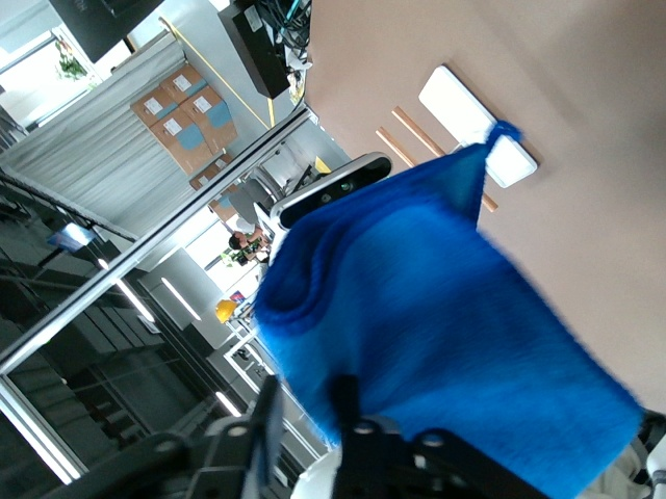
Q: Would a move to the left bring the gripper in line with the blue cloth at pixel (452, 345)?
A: No
